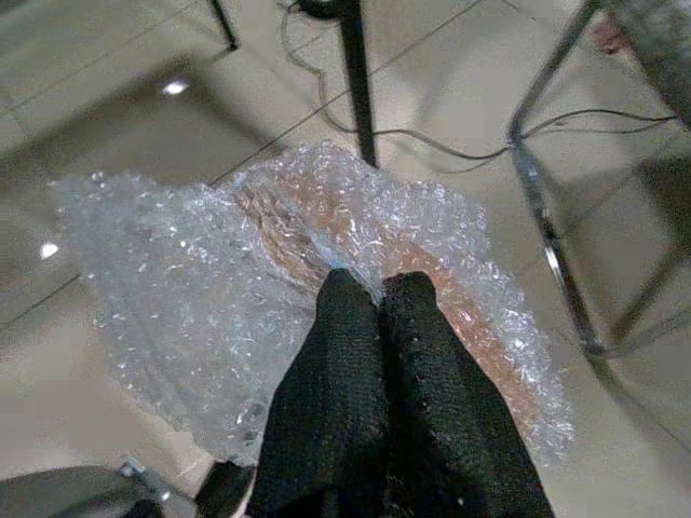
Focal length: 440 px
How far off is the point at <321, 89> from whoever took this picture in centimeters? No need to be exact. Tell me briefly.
I'd estimate 95 centimeters.
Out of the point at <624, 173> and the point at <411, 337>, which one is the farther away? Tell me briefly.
My answer is the point at <624, 173>.
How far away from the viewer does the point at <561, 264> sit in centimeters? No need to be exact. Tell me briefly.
74 centimeters or so.
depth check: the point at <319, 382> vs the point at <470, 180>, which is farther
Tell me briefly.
Probably the point at <470, 180>.
